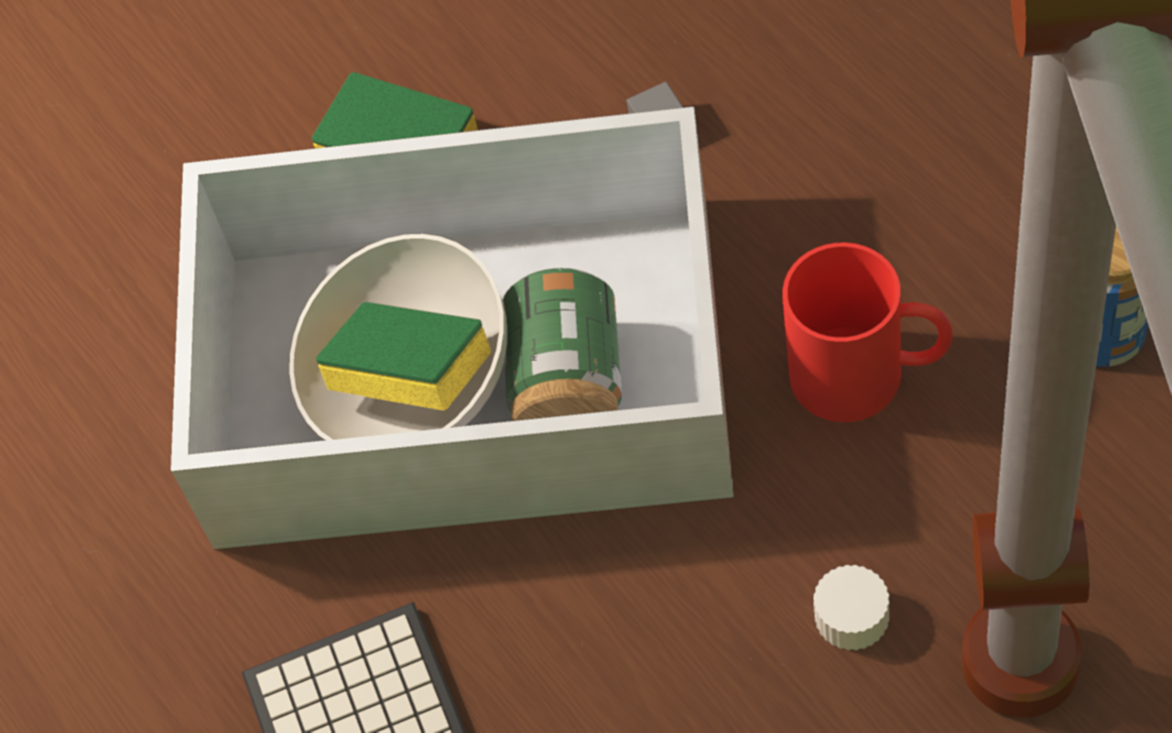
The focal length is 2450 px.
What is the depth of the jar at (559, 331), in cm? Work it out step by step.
True size: about 11.0 cm
Endpoints: (555, 268), (565, 415)
Size in pixels = sqrt((565 - 555)^2 + (415 - 268)^2) = 147 px
Distance = focal length * true size / size in pixels = 2450 * 11.0 / 147 = 183.3 cm
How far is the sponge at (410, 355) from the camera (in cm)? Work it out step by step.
True size: about 11.3 cm
Endpoints: (329, 342), (478, 367)
Size in pixels = sqrt((478 - 329)^2 + (367 - 342)^2) = 151 px
Distance = focal length * true size / size in pixels = 2450 * 11.3 / 151 = 183.3 cm
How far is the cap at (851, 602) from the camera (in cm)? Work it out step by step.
True size: about 5.6 cm
Endpoints: (851, 566), (851, 649)
Size in pixels = 649 - 566 = 83 px
Distance = focal length * true size / size in pixels = 2450 * 5.6 / 83 = 165.3 cm
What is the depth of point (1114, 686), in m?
1.653
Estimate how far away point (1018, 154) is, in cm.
188.4
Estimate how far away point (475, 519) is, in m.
1.769
